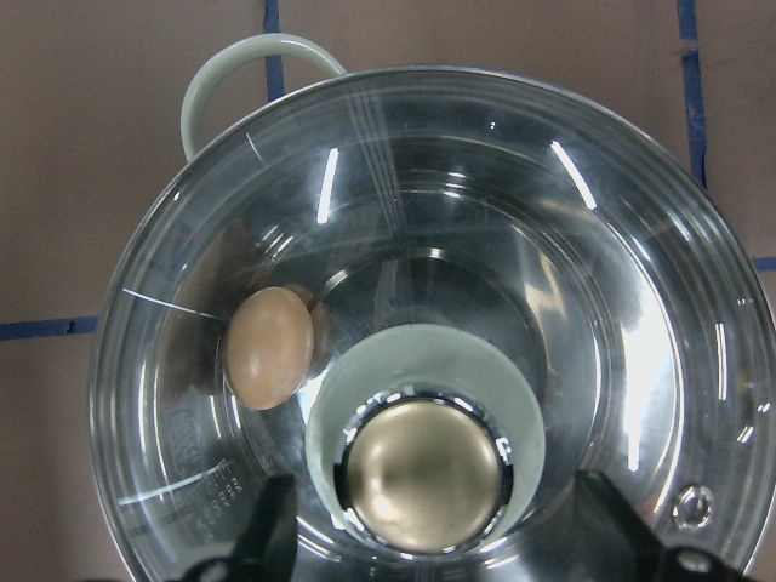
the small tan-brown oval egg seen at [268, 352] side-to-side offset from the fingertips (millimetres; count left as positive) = 68
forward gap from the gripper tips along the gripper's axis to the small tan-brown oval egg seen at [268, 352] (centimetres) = 10.1
